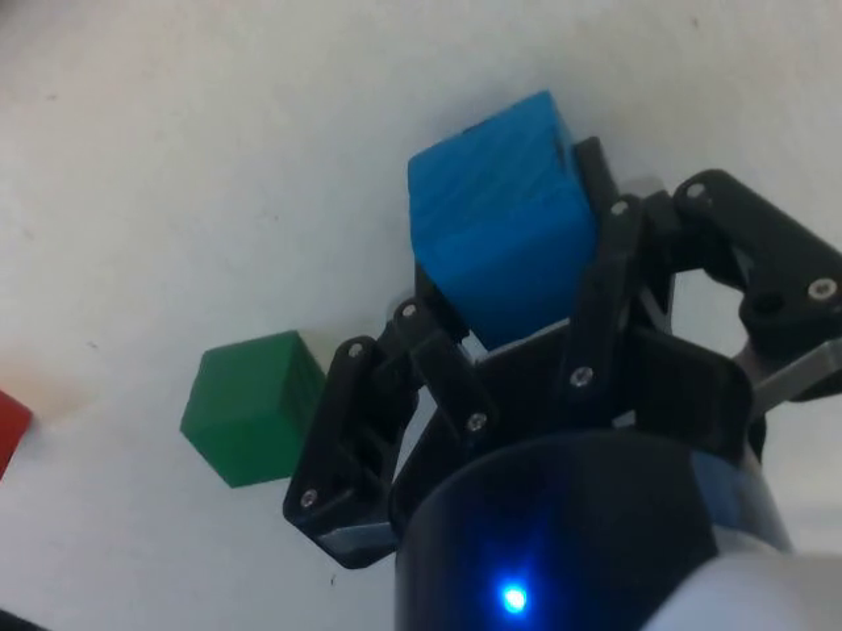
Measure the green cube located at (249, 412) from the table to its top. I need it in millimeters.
50 millimetres

